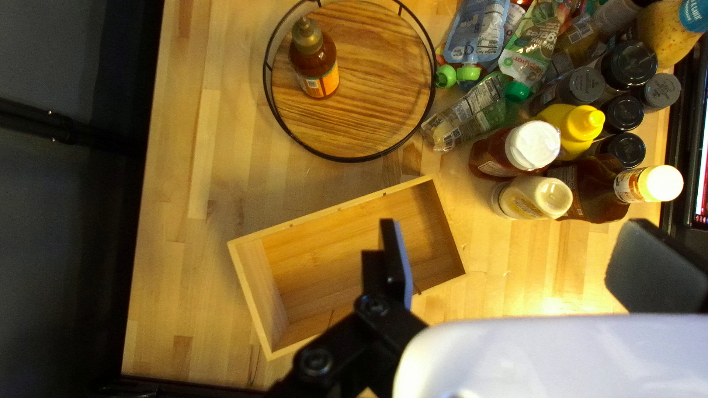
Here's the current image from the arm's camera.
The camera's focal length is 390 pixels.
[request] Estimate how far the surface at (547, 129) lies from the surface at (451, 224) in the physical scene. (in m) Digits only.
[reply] 0.158
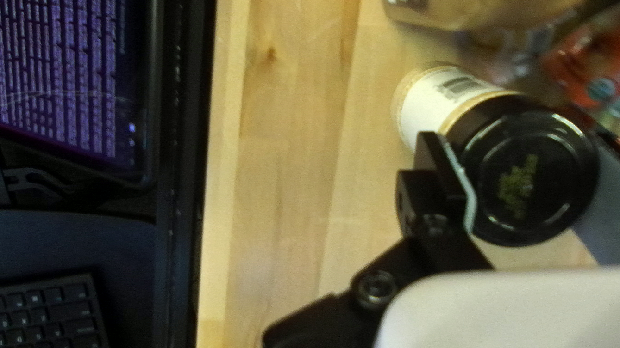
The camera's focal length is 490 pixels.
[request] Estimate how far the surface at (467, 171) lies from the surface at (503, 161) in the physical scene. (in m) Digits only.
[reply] 0.011
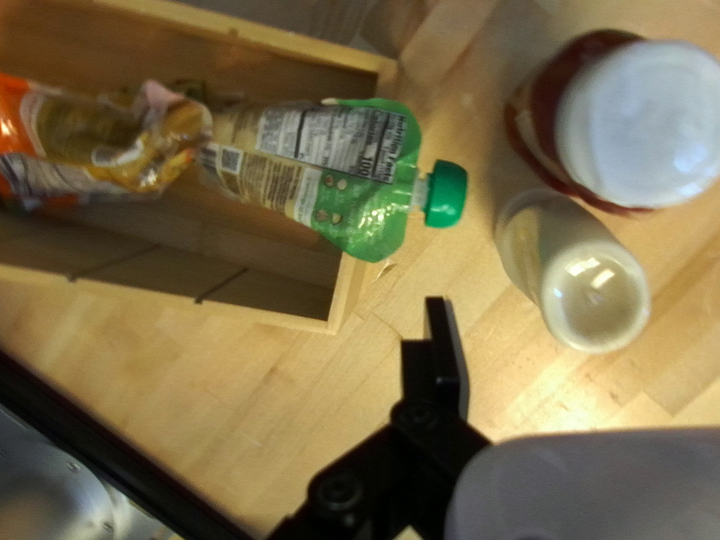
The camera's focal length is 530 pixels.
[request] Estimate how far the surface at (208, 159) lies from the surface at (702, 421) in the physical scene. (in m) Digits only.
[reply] 0.348
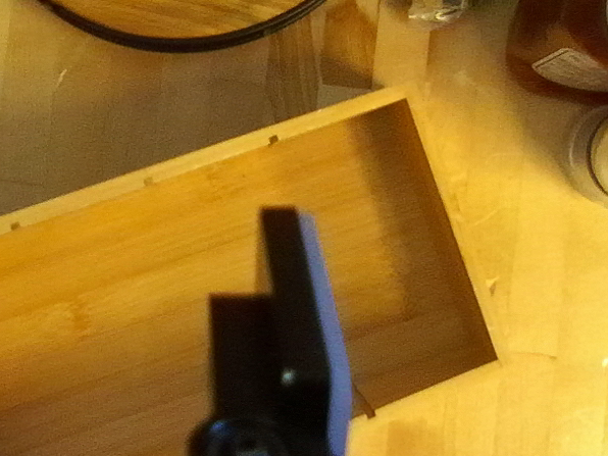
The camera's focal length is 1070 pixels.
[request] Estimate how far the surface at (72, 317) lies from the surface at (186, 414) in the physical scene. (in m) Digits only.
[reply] 0.078
